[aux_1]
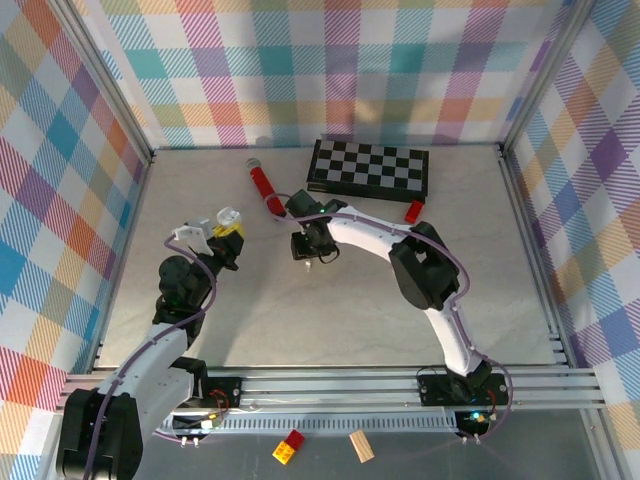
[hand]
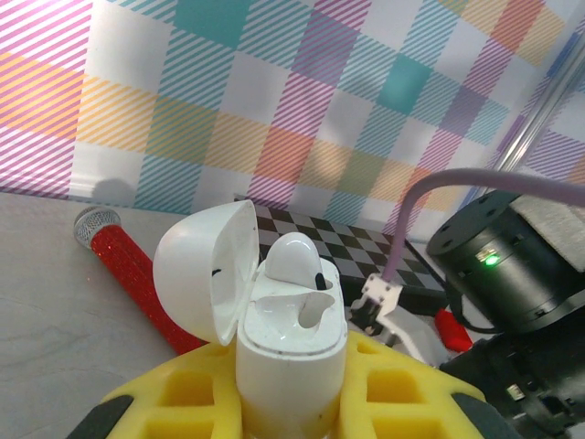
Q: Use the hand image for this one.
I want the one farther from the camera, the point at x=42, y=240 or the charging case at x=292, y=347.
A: the point at x=42, y=240
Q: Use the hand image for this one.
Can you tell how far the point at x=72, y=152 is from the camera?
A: 477 mm
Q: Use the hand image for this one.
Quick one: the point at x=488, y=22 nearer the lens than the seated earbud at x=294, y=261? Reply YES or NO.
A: NO
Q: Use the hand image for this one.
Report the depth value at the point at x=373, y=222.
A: 791 mm
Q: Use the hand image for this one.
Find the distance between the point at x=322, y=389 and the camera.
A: 59 mm
